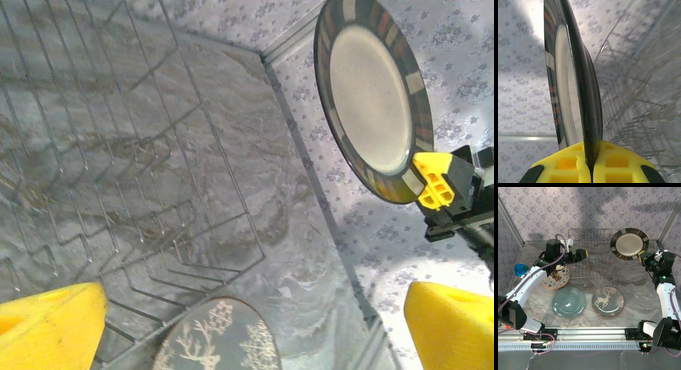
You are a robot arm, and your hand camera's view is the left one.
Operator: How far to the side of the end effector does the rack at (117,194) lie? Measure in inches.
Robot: About 6.7 inches left.
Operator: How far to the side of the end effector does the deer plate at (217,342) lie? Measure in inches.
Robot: About 1.9 inches left.
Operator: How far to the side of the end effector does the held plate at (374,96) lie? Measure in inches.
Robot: About 5.2 inches right.
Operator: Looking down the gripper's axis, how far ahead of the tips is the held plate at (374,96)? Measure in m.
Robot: Estimated 0.276 meters.
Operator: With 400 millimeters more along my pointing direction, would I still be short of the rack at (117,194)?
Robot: No.
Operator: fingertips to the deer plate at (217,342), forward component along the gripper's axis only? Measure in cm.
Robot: Around 19.9 centimeters forward.
